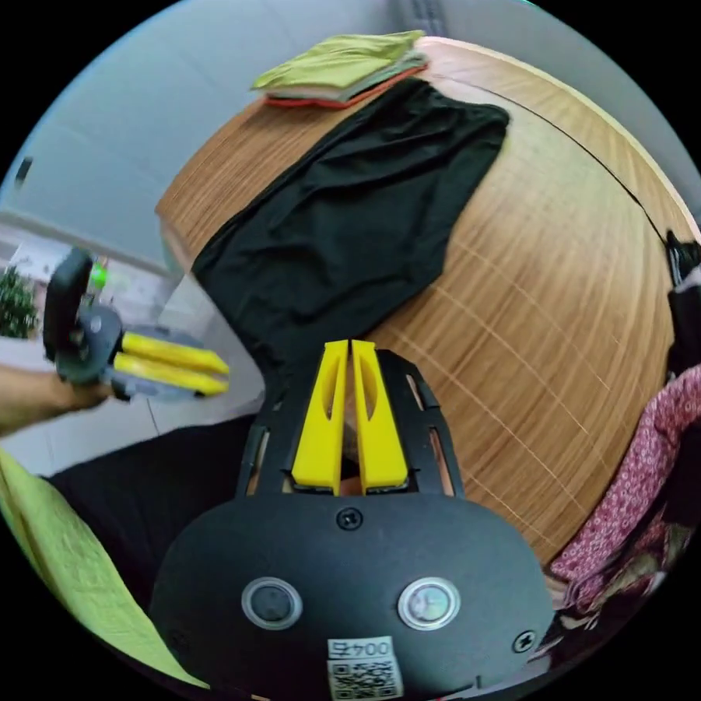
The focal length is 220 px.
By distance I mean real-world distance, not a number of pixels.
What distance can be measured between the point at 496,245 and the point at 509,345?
0.372 feet

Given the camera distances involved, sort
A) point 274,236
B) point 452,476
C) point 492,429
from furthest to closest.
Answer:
point 274,236, point 492,429, point 452,476

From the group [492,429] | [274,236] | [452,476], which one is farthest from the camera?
[274,236]

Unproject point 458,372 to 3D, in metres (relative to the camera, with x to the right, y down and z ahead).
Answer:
(0.106, 0.021, 0.196)

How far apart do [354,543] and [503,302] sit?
239mm

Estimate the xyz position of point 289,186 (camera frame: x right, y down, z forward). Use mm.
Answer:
(-93, -246, 265)

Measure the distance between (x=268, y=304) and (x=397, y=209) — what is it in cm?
19.2

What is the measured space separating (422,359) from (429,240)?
0.130 metres

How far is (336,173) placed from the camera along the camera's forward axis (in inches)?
9.61

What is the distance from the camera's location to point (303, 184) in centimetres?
25.8

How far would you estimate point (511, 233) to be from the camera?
0.189 meters

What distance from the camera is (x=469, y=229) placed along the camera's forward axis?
0.202 metres

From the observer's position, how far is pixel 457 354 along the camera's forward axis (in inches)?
7.77

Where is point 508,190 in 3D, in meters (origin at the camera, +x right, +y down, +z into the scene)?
(0.205, -0.210, 0.190)

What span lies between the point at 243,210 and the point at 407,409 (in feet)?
1.207

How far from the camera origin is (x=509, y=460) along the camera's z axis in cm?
17.4

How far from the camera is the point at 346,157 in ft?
0.793

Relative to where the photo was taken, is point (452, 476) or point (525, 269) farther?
point (525, 269)

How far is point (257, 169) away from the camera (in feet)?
0.943

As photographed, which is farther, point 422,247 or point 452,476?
point 422,247

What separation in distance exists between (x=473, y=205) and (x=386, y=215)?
11.0 centimetres

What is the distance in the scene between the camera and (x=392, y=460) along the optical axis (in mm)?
63

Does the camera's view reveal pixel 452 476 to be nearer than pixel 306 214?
Yes
